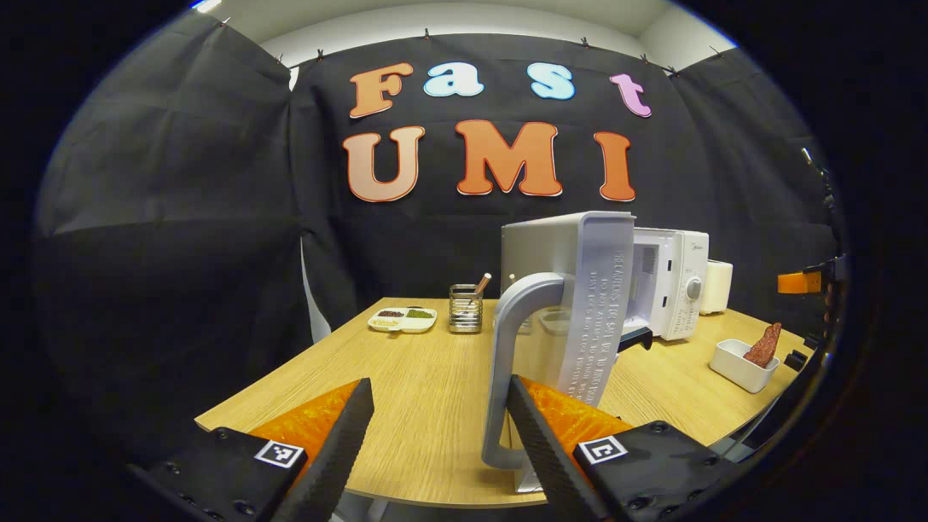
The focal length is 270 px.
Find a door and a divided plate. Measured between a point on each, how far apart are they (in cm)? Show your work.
Door: pixel (600, 304), depth ≈ 11.7 cm
Divided plate: pixel (402, 320), depth ≈ 67.2 cm
Gap in the image plane ≈ 20.8 cm
Depth gap = 67.2 - 11.7 = 55.5 cm
Total distance = sqrt(gap in the image plane^2 + depth gap^2) = sqrt(20.8^2 + 55.5^2) = 59.3 cm
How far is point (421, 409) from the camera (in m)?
0.313
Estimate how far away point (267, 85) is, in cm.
75.6
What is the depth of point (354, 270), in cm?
111.5
